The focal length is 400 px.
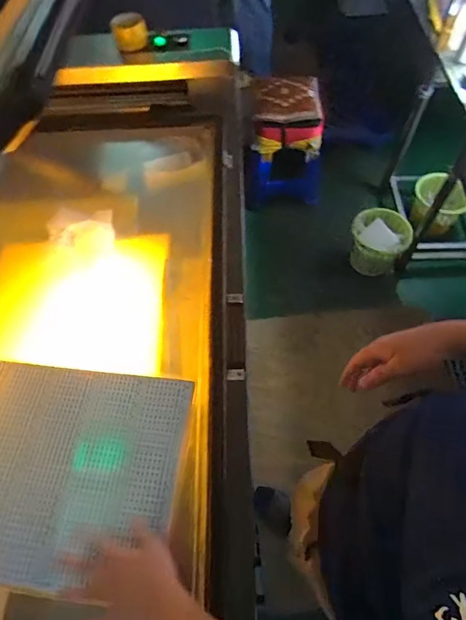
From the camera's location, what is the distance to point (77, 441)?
67.8 centimetres

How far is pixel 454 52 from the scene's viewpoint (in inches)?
57.82

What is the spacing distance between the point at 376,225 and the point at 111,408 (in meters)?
1.456

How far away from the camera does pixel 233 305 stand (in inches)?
31.78

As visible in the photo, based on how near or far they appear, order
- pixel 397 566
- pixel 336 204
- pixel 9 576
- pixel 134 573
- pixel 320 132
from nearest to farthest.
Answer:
pixel 397 566
pixel 134 573
pixel 9 576
pixel 320 132
pixel 336 204

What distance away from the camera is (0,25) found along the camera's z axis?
125.3cm

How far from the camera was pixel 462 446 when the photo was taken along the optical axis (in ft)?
1.685

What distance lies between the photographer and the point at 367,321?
164.4 centimetres

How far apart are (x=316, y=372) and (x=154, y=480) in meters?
1.022

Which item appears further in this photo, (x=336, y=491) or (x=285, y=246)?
(x=285, y=246)

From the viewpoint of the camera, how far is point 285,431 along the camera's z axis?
1422 mm

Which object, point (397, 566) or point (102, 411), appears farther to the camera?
point (102, 411)

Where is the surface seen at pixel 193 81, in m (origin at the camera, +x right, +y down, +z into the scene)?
(-0.105, -0.607, 1.062)

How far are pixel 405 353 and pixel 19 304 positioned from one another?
0.954 metres

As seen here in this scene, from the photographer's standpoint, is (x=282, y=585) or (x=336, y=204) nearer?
(x=282, y=585)

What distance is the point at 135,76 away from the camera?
3.415 ft

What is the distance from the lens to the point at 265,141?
1.758 metres

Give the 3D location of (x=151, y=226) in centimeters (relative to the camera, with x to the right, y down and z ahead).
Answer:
(-22.1, -22.8, 109.1)

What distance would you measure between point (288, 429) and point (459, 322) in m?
1.000

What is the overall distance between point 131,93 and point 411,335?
979 millimetres

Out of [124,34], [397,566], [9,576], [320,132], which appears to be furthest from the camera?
[320,132]

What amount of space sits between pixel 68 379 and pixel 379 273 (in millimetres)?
1522

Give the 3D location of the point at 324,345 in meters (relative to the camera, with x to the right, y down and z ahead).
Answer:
(0.365, 0.142, 1.608)
